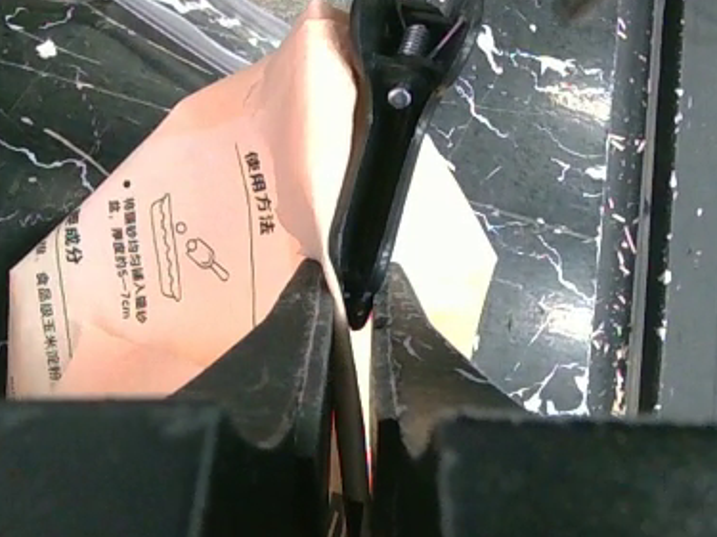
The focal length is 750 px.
Operator: Is the arm lined up on the black clip at (x=396, y=104), give or take 0.9 inches? True or false?
Robot: false
